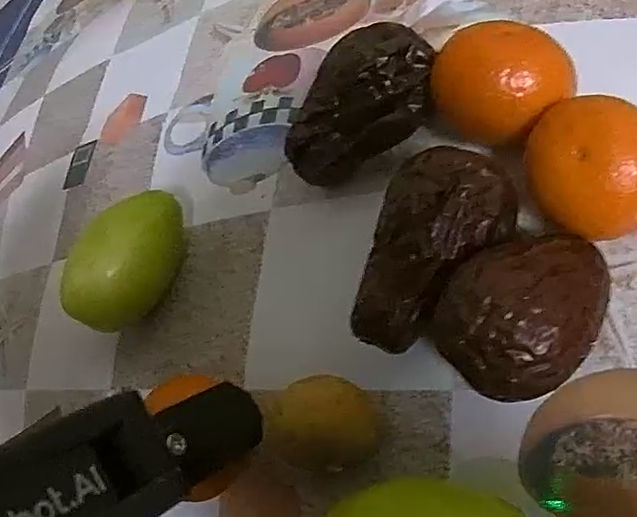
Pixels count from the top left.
Measured in 3D, the distance from pixel x=159, y=33 to pixel x=115, y=108 is 47 mm.
Between pixel x=258, y=496 and pixel x=115, y=108, the one more in the foreground is pixel x=258, y=496.
Looking through the camera, pixel x=554, y=134 is about 120 mm away.
The camera is separated from pixel x=159, y=33 by 282 mm.
From where the picture was taken, pixel x=255, y=287 is about 183 mm away.
